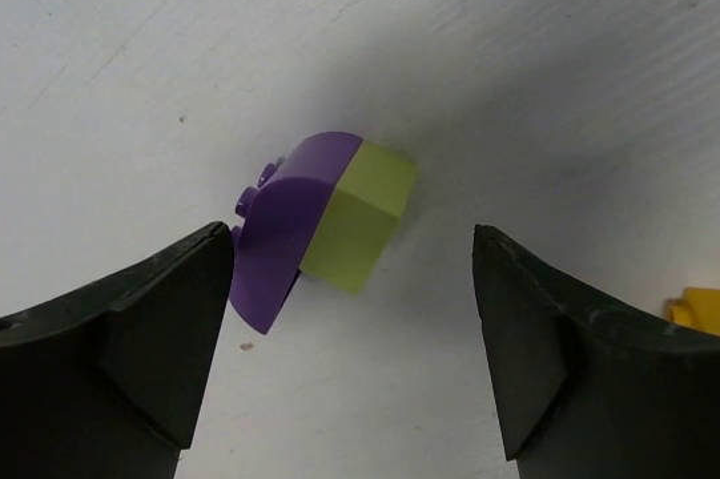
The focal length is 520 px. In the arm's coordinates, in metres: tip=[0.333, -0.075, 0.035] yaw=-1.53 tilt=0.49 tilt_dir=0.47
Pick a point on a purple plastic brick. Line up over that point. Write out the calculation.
Purple plastic brick: pixel (282, 212)
Where the gripper would land: (350, 236)
Error right in the image ≈ -0.017 m
Error up in the image ≈ 0.010 m
Image right, in the arm's axes = (cos(yaw), sin(yaw)) = (cos(-1.53), sin(-1.53)) = (0.041, -0.999)
Image up, in the arm's axes = (-sin(yaw), cos(yaw)) = (0.999, 0.041)
Move = error right * image right + error up * image up = -0.017 * (0.041, -0.999) + 0.010 * (0.999, 0.041) = (0.009, 0.017) m
Target = tip + move = (0.333, -0.075) + (0.009, 0.017) = (0.342, -0.058) m
Length of the move = sqrt(0.009^2 + 0.017^2) = 0.019 m
Lined up before moving (within 0.02 m)? 0.019 < 0.02, so yes
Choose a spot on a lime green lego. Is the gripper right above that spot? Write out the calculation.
Lime green lego: pixel (366, 206)
Where the gripper would land: (350, 236)
Error right in the image ≈ 0.007 m
Error up in the image ≈ 0.013 m
Image right, in the arm's axes = (cos(yaw), sin(yaw)) = (cos(-1.53), sin(-1.53)) = (0.041, -0.999)
Image up, in the arm's axes = (-sin(yaw), cos(yaw)) = (0.999, 0.041)
Move = error right * image right + error up * image up = 0.007 * (0.041, -0.999) + 0.013 * (0.999, 0.041) = (0.013, -0.006) m
Target = tip + move = (0.333, -0.075) + (0.013, -0.006) = (0.346, -0.081) m
Length of the move = sqrt(0.013^2 + (-0.006)^2) = 0.014 m
Lined up (within 0.02 m)? 0.014 < 0.02, so yes
